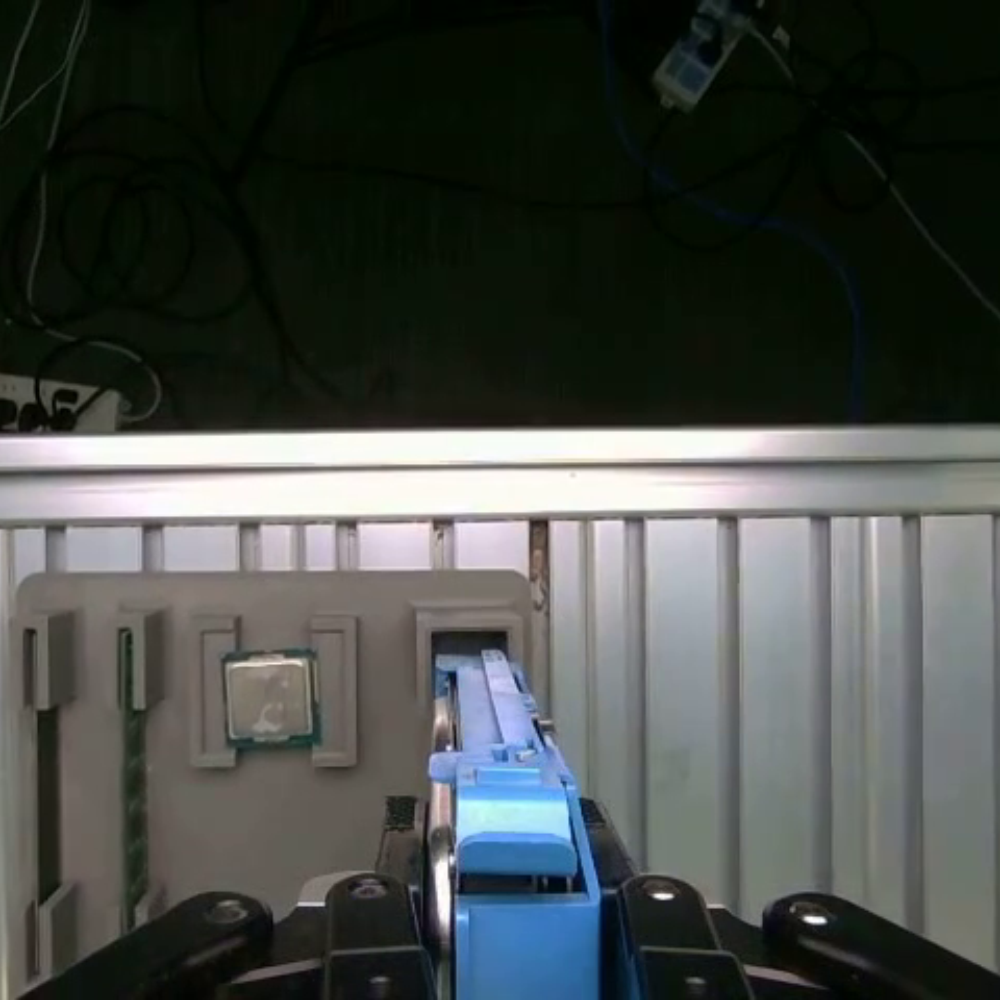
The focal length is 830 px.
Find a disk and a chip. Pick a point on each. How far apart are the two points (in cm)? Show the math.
Disk: pixel (505, 801), depth ≈ 12.8 cm
Chip: pixel (271, 698), depth ≈ 31.6 cm
Gap across the image ≈ 8.1 cm
Depth gap = 31.6 - 12.8 = 18.8 cm
Straight-line distance = sqrt(gap across the image^2 + depth gap^2) = sqrt(8.1^2 + 18.8^2) = 20.5 cm
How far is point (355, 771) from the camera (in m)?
0.327
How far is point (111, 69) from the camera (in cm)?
115.2
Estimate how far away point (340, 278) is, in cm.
116.3
